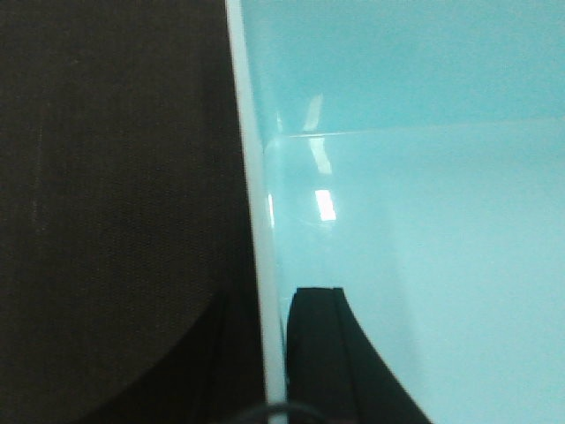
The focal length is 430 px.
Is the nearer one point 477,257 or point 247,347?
point 247,347

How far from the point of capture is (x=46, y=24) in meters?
0.27

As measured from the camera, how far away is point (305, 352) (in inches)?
3.25

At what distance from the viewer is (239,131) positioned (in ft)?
0.77

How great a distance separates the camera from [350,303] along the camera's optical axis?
199mm

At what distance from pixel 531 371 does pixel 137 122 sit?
0.759 feet

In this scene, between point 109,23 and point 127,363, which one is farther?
point 109,23

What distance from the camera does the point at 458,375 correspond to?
0.19 metres

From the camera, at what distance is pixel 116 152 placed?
244 mm

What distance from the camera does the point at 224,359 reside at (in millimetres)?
78

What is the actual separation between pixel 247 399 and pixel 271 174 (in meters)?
0.16

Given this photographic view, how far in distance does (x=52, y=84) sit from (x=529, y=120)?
26.5 cm

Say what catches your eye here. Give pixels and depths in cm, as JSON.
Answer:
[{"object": "bin", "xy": [425, 221], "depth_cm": 20.9}]

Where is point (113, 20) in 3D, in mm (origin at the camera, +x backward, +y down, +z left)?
(-269, -106, 97)

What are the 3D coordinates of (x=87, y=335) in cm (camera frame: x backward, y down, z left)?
(-22.3, 7.2, 9.4)

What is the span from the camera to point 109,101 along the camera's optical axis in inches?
10.00

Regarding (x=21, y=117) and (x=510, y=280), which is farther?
(x=21, y=117)

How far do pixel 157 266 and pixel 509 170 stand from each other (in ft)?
0.60
